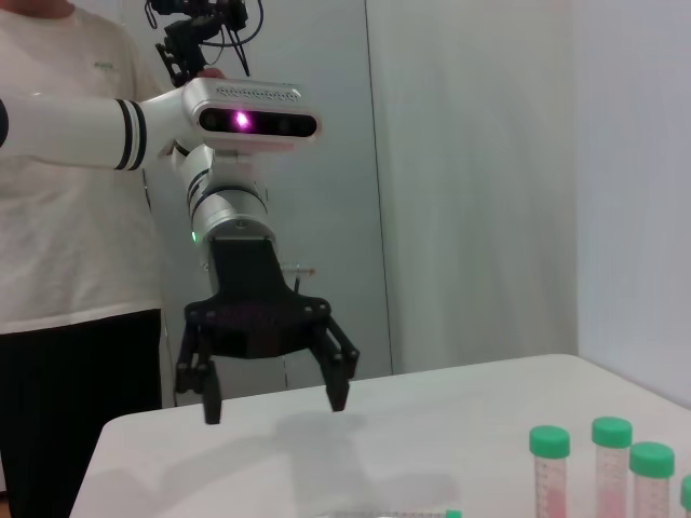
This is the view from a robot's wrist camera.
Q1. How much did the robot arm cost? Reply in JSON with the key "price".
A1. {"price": "can't tell from the photo"}

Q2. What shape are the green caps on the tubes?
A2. The green caps are round, like short cylinders.

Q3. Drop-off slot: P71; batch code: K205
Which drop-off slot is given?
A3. The drop-off slot is P71.

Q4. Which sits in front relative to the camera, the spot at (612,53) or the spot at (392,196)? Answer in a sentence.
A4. The spot at (612,53) is closer to the camera.

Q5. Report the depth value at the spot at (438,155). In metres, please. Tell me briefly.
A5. 1.55 metres from the camera.

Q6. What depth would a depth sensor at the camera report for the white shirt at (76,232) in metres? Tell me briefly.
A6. 1.12 metres or so.

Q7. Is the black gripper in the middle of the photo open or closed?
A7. The gripper is open, with its two fingers spread apart.

